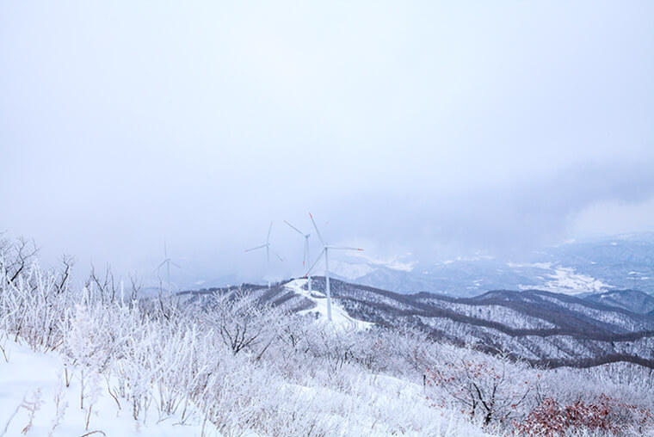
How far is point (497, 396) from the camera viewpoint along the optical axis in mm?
19062

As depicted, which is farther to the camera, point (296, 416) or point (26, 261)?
point (26, 261)

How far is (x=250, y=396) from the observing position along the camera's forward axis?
306 inches

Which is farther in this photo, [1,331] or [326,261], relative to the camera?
[326,261]

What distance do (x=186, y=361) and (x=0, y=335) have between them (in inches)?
124

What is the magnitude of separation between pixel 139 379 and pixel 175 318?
64.9ft

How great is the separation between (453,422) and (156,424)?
904 centimetres

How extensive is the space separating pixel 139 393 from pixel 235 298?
111 feet

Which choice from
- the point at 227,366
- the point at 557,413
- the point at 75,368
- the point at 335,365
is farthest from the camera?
the point at 335,365

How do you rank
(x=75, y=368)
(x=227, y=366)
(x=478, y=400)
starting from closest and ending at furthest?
(x=75, y=368) < (x=227, y=366) < (x=478, y=400)

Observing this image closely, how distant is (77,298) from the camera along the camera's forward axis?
1446 cm

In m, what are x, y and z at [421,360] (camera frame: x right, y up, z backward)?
(12.34, -18.54, -44.12)

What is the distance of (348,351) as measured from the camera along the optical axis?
37.4m

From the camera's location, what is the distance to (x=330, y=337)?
4097 cm

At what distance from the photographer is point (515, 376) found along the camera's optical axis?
22859mm

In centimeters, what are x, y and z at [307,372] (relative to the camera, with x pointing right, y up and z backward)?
(-121, -964, -2102)

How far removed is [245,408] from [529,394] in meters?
35.3

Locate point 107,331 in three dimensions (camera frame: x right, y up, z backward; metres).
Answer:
(-4.32, -2.22, -6.62)

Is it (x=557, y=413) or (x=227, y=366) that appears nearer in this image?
(x=227, y=366)

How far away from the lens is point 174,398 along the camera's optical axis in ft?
16.5

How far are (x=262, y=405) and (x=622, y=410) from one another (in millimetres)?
45089

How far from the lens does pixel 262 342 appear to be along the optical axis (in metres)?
31.3

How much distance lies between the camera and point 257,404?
6391mm
